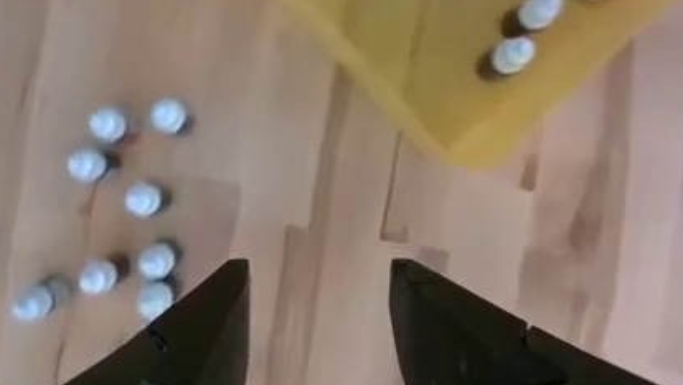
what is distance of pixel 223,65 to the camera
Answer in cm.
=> 32 cm
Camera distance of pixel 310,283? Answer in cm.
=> 33 cm
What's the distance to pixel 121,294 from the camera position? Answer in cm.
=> 31 cm
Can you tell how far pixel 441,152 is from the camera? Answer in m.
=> 0.33 m
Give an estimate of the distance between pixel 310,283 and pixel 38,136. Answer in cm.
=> 19 cm
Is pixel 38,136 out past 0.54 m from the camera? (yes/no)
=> No
